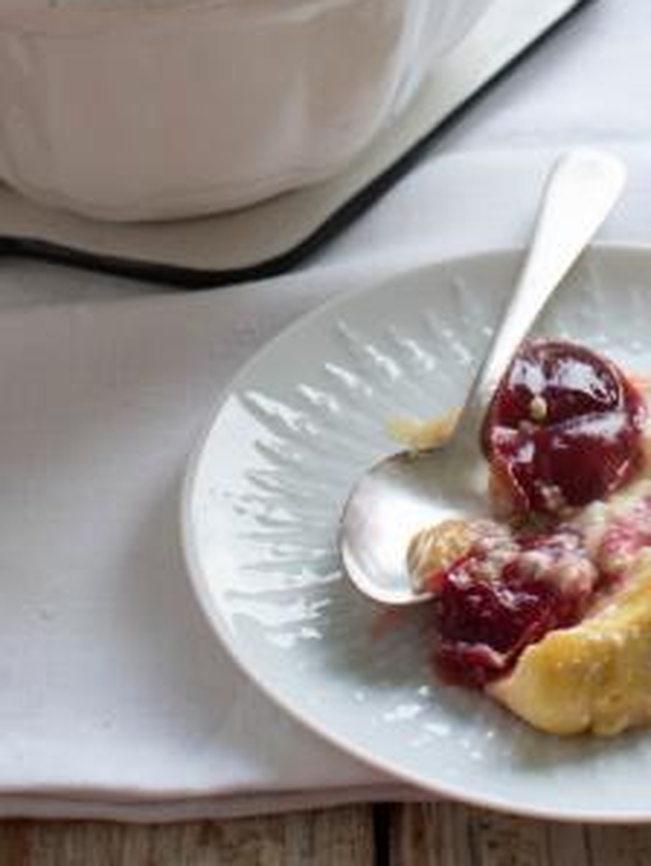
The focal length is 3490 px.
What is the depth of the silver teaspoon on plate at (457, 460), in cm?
89.0
